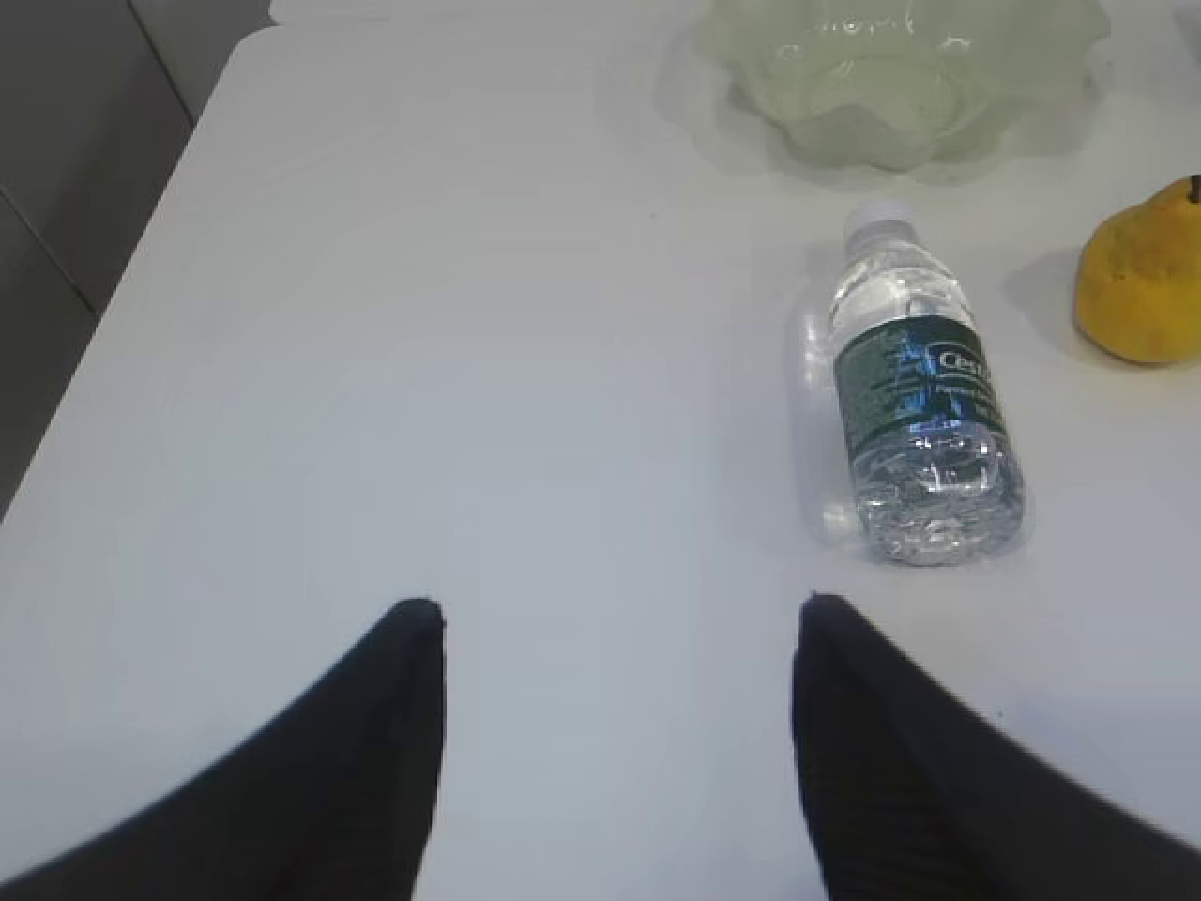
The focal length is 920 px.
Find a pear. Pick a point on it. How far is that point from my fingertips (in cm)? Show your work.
Where the fingertips would meet: at (618, 663), depth ≈ 12.0 cm
Pear: at (1141, 282), depth ≈ 38.2 cm
Ahead = object depth − fingertip depth = 38.2 − 12.0 = 26.2 cm
Right of the fingertips ≈ 21.9 cm
Down from the fingertips ≈ -8.8 cm
Straight-line distance = √(ahead² + right² + down²) = √(26.2² + 21.9² + (-8.8)²) = 35.3 cm
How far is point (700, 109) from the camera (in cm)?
55.9
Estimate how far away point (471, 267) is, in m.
0.491
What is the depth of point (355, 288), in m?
0.487
